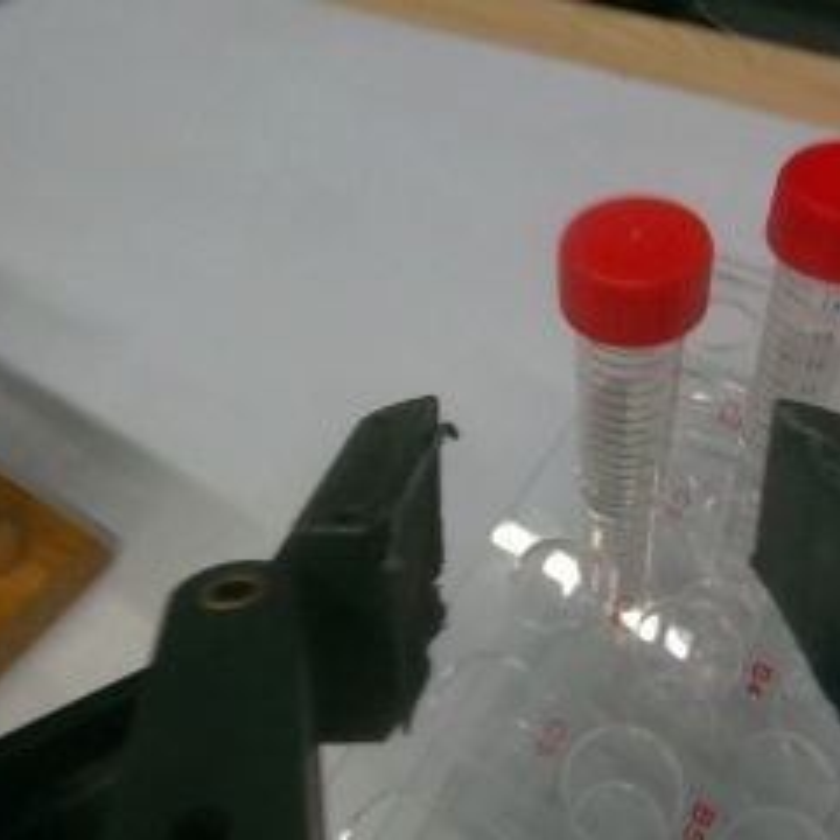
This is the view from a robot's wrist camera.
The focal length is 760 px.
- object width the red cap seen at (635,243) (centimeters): 2
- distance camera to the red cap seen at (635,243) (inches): 4
